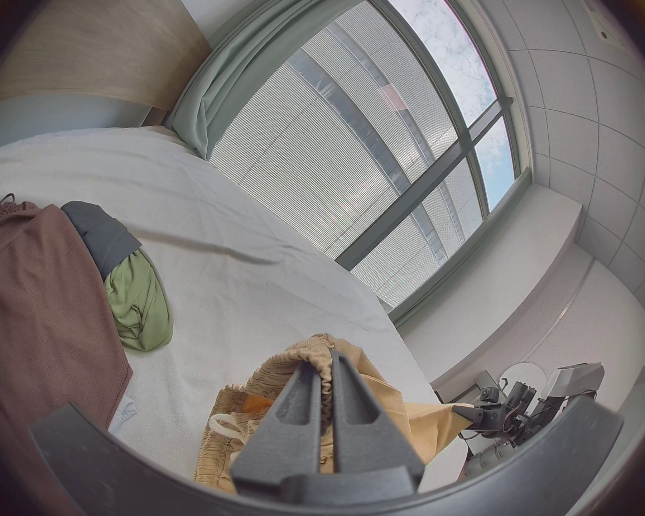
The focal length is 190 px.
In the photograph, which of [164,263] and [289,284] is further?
[289,284]

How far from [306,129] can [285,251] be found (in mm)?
764

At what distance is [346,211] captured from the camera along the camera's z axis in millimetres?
1379

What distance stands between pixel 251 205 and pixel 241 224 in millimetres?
291

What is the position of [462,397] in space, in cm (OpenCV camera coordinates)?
(158.8, 158.4, 146.9)

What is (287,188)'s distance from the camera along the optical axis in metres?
1.146

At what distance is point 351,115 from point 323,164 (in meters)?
0.376

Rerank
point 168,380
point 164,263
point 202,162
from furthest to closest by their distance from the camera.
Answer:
point 202,162
point 164,263
point 168,380

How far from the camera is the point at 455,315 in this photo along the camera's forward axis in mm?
1632

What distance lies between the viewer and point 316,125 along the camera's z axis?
3.206 ft

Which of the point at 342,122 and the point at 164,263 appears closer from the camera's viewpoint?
the point at 164,263

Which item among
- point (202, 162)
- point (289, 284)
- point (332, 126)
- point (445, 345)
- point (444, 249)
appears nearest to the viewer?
point (289, 284)

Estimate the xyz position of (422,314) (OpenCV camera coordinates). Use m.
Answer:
(1.114, 0.634, 1.868)

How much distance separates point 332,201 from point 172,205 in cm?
104.6

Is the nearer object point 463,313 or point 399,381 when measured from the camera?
point 399,381

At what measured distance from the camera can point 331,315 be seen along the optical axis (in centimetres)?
68.1

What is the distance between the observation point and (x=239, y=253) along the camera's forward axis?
0.508 metres

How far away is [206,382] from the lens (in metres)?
0.207

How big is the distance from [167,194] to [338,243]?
125.1 cm

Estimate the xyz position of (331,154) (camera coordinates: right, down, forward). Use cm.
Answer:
(5.6, -67.1, 110.3)

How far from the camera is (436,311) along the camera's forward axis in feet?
5.866

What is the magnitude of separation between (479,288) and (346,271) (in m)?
1.475

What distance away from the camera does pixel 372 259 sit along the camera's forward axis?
158.3cm
